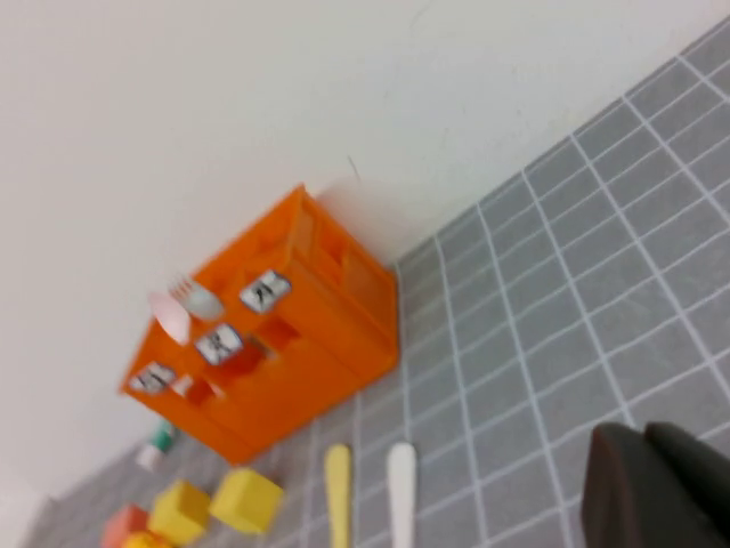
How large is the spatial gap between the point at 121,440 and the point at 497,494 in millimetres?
579

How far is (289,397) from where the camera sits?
580mm

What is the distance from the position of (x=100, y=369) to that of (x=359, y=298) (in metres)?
0.364

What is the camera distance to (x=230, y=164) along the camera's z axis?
2.051 feet

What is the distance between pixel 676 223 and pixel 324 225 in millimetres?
278

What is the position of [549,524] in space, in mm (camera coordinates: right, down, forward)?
(99, 125, 369)

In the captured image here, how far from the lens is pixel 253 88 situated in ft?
1.913

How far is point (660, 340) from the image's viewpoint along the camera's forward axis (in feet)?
1.301

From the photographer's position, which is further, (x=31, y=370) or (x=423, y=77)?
(x=31, y=370)

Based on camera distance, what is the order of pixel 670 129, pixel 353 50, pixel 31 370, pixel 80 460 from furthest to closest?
1. pixel 80 460
2. pixel 31 370
3. pixel 353 50
4. pixel 670 129

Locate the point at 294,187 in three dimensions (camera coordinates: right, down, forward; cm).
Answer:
(-6.3, -9.3, 63.8)

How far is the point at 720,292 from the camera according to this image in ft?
1.279

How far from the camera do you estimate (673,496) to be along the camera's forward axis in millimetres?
90

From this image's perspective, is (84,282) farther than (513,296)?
Yes

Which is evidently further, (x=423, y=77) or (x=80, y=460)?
(x=80, y=460)

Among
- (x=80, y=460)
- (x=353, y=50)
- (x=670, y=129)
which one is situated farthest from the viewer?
(x=80, y=460)

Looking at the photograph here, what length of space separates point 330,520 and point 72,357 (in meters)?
0.412

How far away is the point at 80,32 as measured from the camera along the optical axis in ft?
1.823

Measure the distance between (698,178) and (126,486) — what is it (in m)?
0.640

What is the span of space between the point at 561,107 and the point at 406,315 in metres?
0.221

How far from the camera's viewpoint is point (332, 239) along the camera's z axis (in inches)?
23.62

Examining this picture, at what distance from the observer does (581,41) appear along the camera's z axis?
22.09 inches

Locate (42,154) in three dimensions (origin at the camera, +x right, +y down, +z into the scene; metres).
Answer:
(-0.284, -0.119, 0.619)
